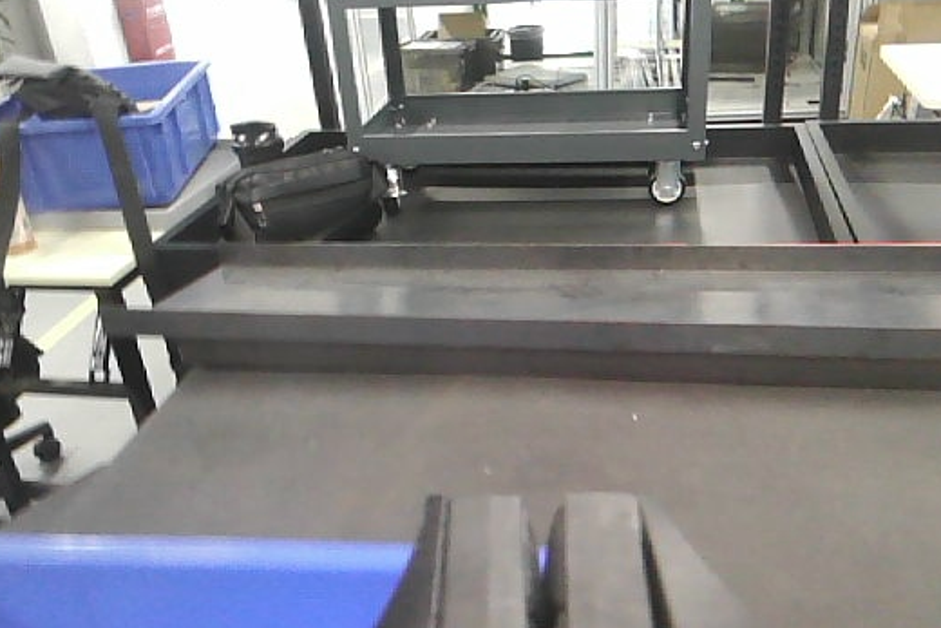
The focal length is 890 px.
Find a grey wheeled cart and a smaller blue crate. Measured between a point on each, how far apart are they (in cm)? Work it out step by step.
Grey wheeled cart: pixel (657, 125), depth ≈ 171.2 cm
Smaller blue crate: pixel (171, 138), depth ≈ 157.2 cm
Offset in the image plane ≈ 87.4 cm
Depth offset = 171.2 - 157.2 = 14.0 cm
Straight-line distance = √(offset in the image plane² + depth offset²) = √(87.4² + 14.0²) = 88.5 cm
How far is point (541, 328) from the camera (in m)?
1.005
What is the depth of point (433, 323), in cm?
102.7
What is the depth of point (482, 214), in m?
1.750
